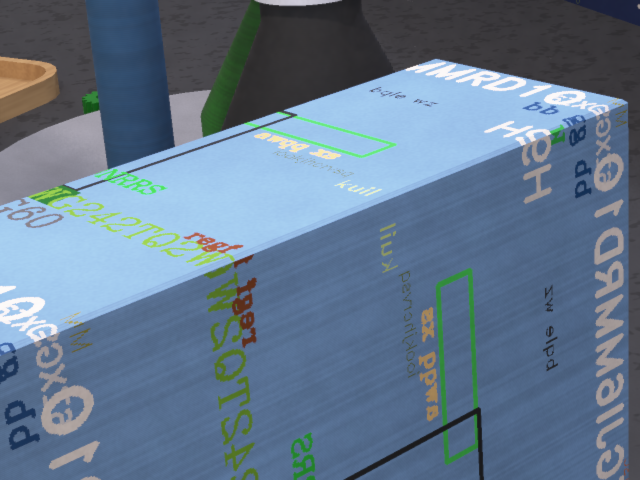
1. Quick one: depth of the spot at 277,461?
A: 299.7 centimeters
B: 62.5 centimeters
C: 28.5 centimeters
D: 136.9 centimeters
C
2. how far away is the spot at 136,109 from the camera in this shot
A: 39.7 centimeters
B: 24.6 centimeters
A
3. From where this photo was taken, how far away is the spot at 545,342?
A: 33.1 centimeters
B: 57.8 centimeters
A
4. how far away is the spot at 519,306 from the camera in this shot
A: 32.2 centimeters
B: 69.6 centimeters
A
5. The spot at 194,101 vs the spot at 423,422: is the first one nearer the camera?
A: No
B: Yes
A
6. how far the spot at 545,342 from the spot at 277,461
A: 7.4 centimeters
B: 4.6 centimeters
A
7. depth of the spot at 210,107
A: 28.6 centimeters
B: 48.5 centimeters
B
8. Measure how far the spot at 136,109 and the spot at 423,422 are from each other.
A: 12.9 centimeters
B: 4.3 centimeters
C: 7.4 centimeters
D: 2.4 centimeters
A
